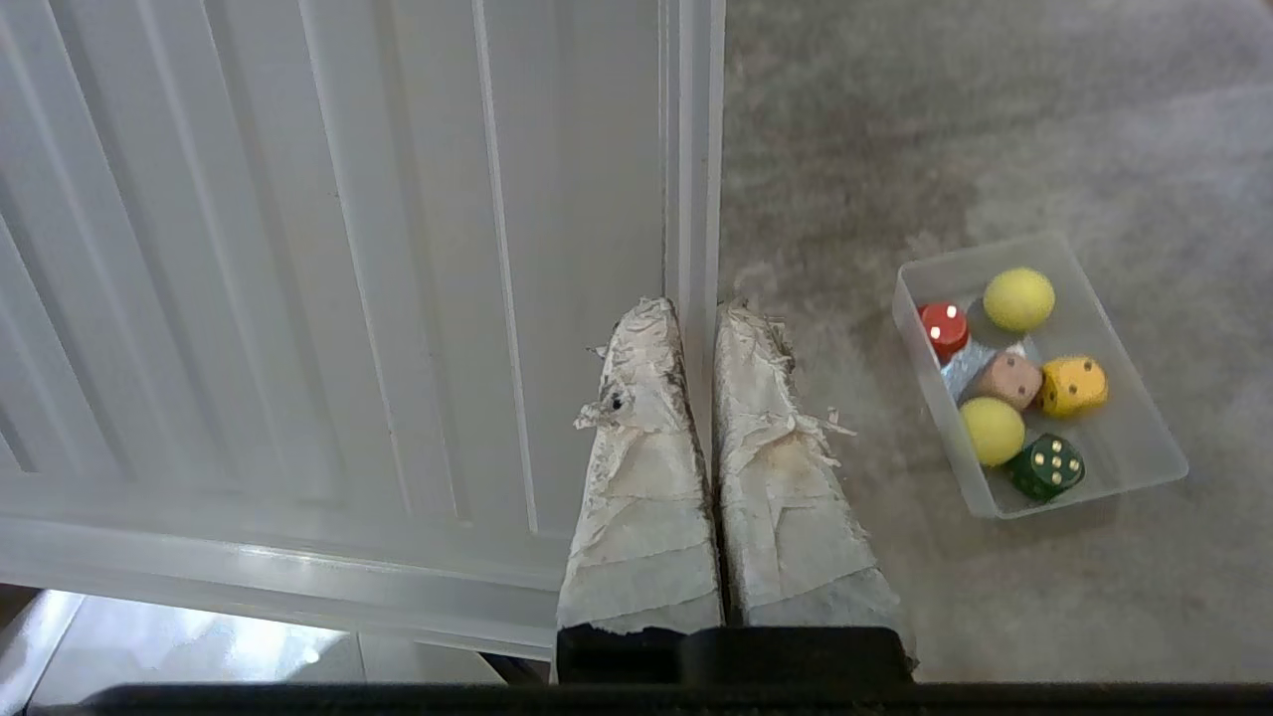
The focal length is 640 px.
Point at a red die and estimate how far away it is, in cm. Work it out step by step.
Pixel: (943, 319)
Edge pixels: (936, 303), (956, 351)
Size in the image = √((956 - 936)² + (351 - 303)²) = 52 px
Actual size ≈ 5.3 cm
Distance from the camera = focal length × actual size / size in the image = 640 × 5.3 / 52 = 65.2 cm
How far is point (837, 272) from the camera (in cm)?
74.6
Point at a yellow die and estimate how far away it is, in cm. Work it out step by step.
Pixel: (1076, 389)
Edge pixels: (1073, 357), (1073, 416)
Size in the image = 416 - 357 = 59 px
Actual size ≈ 5.8 cm
Distance from the camera = focal length × actual size / size in the image = 640 × 5.8 / 59 = 62.9 cm
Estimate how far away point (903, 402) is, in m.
0.69
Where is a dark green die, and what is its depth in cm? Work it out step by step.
Pixel: (1045, 468)
Edge pixels: (1017, 489), (1074, 448)
Size in the image = √((1074 - 1017)² + (489 - 448)²) = 70 px
Actual size ≈ 6.3 cm
Distance from the camera = focal length × actual size / size in the image = 640 × 6.3 / 70 = 57.6 cm
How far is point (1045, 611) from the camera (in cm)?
60.6
